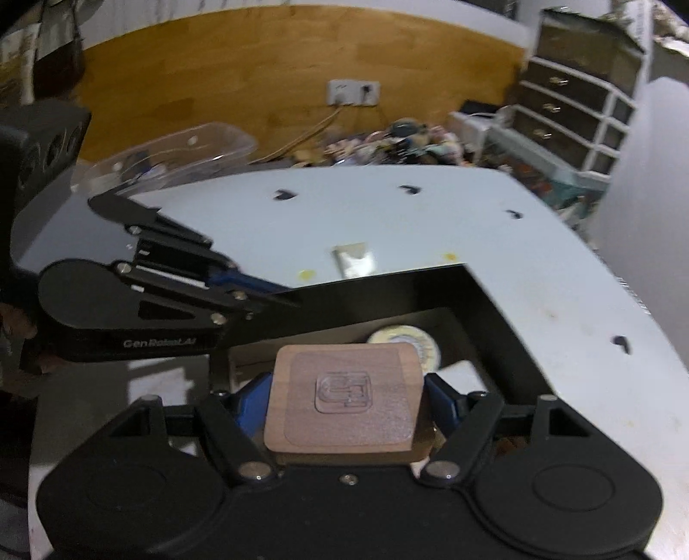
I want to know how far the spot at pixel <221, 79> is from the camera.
0.738 m.
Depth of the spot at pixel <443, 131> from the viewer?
0.981 m.
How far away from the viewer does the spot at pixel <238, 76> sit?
0.751 m.
